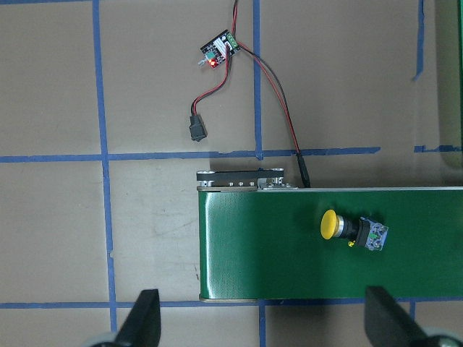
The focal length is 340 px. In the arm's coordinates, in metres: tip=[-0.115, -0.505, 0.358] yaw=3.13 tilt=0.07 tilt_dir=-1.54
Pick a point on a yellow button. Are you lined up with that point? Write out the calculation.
Yellow button: pixel (330, 224)
Spot straight below the gripper: (245, 208)
Offset right in the picture ~ 0.109 m
Offset up in the picture ~ -0.021 m
Picture right, in the arm's axes = (cos(yaw), sin(yaw)) = (cos(3.13), sin(3.13)) = (-1.000, 0.012)
Picture up, in the arm's axes = (-sin(yaw), cos(yaw)) = (-0.012, -1.000)
Move = offset right * picture right + offset up * picture up = 0.109 * (-1.000, 0.012) + (-0.021) * (-0.012, -1.000) = (-0.109, 0.022) m
New position = tip + move = (-0.115, -0.505) + (-0.109, 0.022) = (-0.224, -0.483) m
Distance to move = sqrt((-0.109)**2 + 0.022**2) = 0.111 m
Lined up (within 0.02 m)? 0.111 >= 0.02, so no
